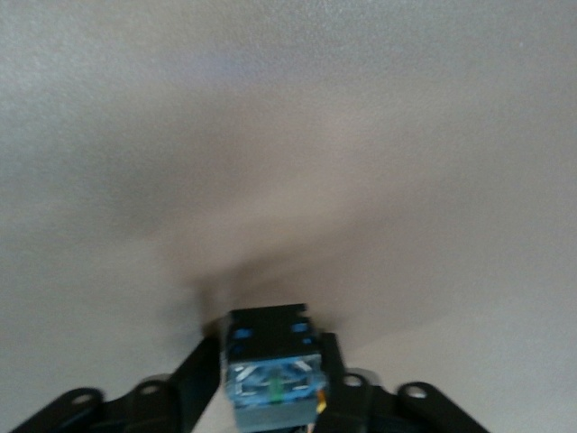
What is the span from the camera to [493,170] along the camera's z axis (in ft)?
0.438

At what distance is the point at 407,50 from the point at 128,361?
0.160m

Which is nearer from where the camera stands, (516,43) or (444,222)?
(516,43)

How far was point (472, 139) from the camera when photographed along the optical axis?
0.127 m

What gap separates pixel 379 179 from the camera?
0.128 metres

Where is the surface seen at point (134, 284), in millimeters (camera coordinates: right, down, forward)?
(-59, 24, 132)

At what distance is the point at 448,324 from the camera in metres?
0.167

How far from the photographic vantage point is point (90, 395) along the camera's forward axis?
10.6cm

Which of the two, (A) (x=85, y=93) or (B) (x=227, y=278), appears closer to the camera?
(A) (x=85, y=93)

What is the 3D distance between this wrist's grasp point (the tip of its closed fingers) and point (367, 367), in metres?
0.049

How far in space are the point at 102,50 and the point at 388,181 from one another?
3.95 inches

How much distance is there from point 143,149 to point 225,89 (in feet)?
0.106

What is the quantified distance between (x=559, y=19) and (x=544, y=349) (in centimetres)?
16.1

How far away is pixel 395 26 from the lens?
10.7 centimetres

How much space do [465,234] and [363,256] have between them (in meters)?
0.044

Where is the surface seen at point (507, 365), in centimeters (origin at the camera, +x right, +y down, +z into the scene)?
(11.7, 7.9, 18.8)

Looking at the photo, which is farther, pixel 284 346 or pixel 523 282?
pixel 523 282

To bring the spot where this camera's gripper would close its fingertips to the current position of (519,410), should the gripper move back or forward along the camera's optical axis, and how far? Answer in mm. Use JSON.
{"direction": "forward", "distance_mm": 45}

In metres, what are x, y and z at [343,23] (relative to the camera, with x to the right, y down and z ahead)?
(0.016, -0.059, 0.104)

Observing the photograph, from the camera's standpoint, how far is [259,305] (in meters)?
0.145

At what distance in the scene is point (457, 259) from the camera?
0.493 ft

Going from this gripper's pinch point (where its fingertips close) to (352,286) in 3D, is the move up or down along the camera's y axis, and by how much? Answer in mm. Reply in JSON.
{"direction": "up", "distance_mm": 34}

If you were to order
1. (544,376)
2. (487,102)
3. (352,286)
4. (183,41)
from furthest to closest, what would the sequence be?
(544,376), (352,286), (487,102), (183,41)

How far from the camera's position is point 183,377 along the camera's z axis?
0.397ft

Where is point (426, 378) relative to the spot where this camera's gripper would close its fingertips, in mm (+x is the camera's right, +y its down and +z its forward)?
(81, 21, 18)

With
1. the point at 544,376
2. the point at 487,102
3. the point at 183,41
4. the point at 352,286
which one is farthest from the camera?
the point at 544,376

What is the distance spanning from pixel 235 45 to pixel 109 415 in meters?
0.117
